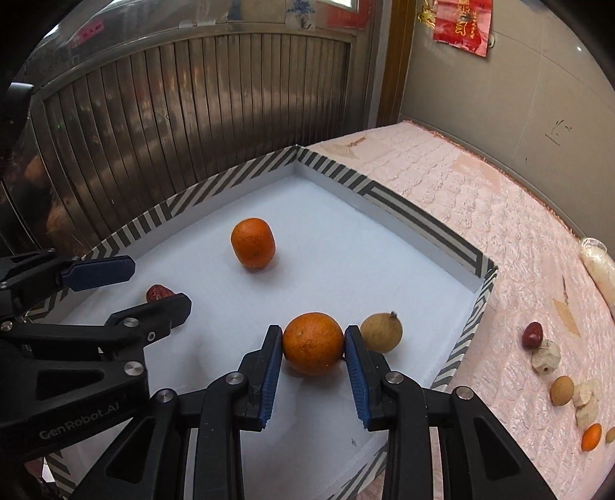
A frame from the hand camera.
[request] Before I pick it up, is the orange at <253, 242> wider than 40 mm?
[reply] no
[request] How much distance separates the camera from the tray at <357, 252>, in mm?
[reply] Looks like 181 mm.
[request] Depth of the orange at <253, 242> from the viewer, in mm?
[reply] Approximately 146 mm.
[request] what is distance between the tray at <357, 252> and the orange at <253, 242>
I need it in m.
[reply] My estimate is 0.081 m.
